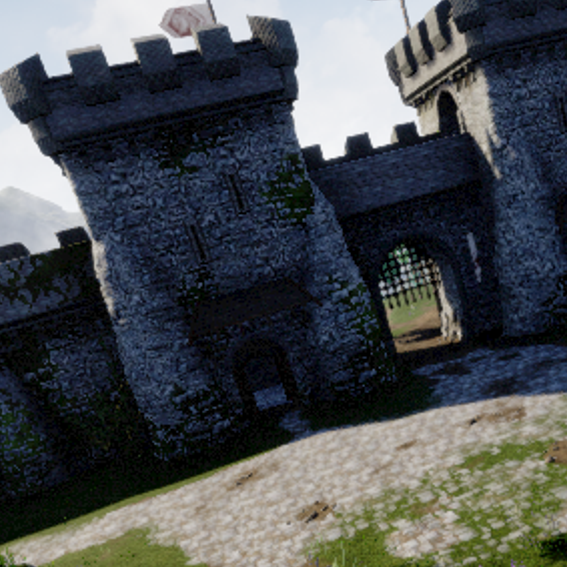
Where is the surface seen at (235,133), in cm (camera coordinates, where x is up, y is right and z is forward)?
(643, -183, 3122)

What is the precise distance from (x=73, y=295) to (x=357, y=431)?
15.5 m

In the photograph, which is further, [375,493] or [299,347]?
[299,347]

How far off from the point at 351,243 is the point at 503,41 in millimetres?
12377

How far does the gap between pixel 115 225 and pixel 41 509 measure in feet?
40.9

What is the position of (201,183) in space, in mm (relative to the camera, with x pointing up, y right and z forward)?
(4193, -3350, 31056)

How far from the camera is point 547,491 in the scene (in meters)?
14.9

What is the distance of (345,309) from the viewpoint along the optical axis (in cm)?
3135

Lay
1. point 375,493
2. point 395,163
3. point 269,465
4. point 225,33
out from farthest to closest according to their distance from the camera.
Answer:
point 395,163 → point 225,33 → point 269,465 → point 375,493

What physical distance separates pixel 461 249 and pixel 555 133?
25.6ft

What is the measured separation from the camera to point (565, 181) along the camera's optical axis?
33.7m

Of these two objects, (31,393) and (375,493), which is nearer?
(375,493)

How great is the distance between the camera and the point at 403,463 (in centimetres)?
1993

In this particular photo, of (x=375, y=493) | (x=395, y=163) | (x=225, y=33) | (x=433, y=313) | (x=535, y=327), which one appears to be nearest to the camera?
(x=375, y=493)

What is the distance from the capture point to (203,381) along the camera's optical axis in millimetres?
30554

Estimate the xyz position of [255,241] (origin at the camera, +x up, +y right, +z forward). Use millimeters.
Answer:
(1767, -1084, 31421)

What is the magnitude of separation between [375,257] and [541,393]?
1514cm

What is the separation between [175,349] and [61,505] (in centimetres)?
805

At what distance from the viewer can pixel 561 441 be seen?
1757 centimetres

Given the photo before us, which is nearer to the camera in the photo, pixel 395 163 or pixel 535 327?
pixel 535 327

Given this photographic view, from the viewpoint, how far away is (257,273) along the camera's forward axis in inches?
1239

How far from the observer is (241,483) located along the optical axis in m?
23.0

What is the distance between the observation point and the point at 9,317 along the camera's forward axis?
32.5 meters
